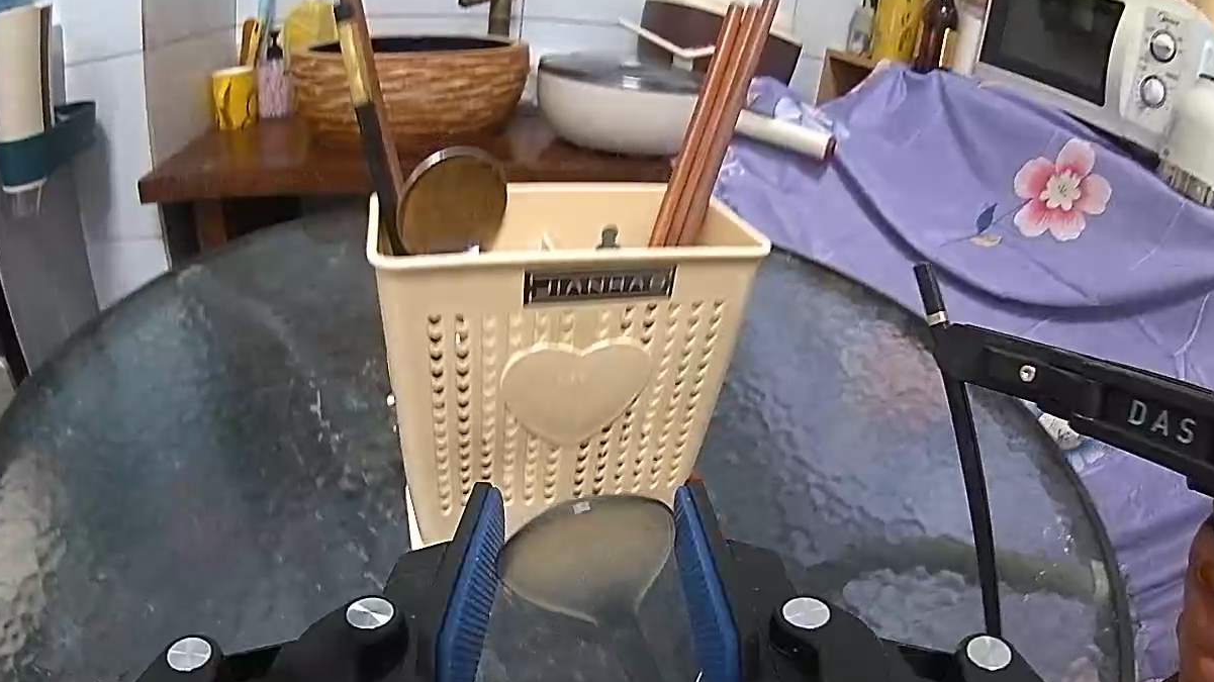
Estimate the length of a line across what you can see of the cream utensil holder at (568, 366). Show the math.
Physical size ~ 13.0 cm
Edge pixels: (389, 371), (737, 332)
Size in the image = sqrt((737 - 389)**2 + (371 - 332)**2) = 350 px
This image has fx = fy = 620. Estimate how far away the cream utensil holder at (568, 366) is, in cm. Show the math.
Distance = focal length * physical size / size in the image = 620 * 13.0 / 350 = 23.0 cm
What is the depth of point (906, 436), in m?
0.390
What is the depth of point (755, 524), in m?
0.311
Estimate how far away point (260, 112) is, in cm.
97.8
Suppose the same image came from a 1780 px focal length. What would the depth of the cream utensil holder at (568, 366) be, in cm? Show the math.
Distance = focal length * physical size / size in the image = 1780 * 13.0 / 350 = 66.1 cm
